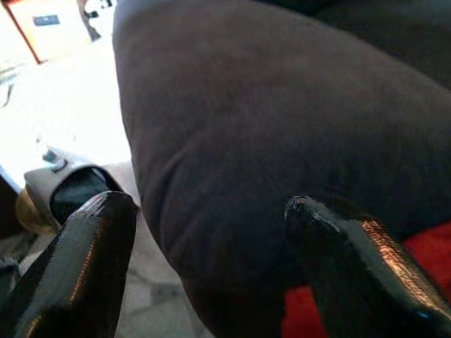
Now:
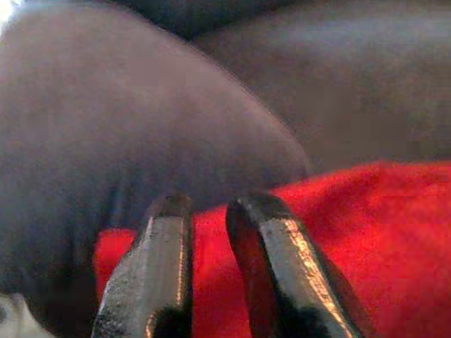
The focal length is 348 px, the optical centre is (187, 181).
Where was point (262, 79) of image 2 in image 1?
[402, 57]
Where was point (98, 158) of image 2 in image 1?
[310, 149]
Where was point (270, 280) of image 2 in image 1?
on the gripper
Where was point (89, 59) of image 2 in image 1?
[257, 45]
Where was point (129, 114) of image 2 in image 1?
[330, 102]
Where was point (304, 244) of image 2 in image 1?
on the gripper
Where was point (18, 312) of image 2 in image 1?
hidden
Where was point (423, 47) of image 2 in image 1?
out of view
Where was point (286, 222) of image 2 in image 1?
on the gripper
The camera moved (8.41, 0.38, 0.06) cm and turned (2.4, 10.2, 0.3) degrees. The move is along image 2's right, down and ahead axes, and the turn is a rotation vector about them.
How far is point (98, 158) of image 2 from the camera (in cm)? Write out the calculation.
Match in image 1: (310, 149)
Lens distortion: small
With the camera's turn undone = (310, 149) rotated by (-2.4, -10.2, -0.3) degrees = (243, 164)
Shift in x = 243 − 98 = 145 px
Pixels from centre = 243 − 187 = 56 px
Depth = (focal length × move right − pixels from centre × move ahead) ÷ shift = (348 × 8.41 − 56 × 0.06) ÷ 145 = (2926.68 − 3.36) ÷ 145 = 2923.32 ÷ 145 = 20.2 cm
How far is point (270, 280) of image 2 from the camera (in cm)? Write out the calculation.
Match in image 1: it moves with the camera, so can't triangulate
Estimated depth ≈ 6.3 cm
